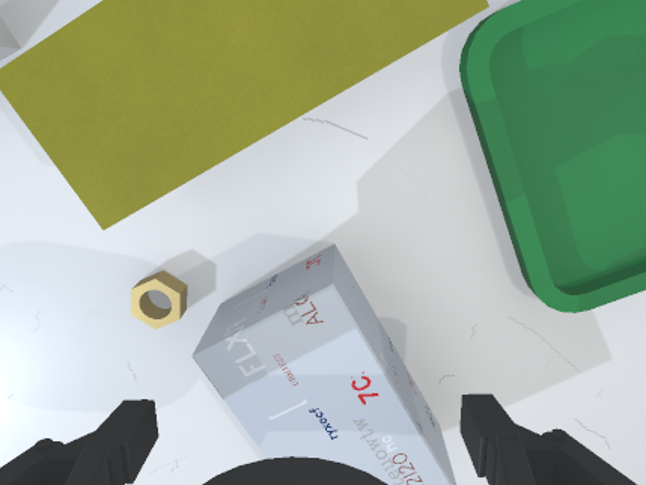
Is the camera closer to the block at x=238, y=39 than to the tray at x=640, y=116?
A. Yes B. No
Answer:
A. Yes
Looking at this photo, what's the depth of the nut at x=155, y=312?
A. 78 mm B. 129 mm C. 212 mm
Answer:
C. 212 mm
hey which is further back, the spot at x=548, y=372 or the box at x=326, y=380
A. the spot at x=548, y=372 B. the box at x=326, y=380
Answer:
A. the spot at x=548, y=372
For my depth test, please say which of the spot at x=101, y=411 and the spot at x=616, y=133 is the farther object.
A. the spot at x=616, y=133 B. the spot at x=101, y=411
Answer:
B. the spot at x=101, y=411
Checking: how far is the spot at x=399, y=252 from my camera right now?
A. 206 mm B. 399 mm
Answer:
A. 206 mm
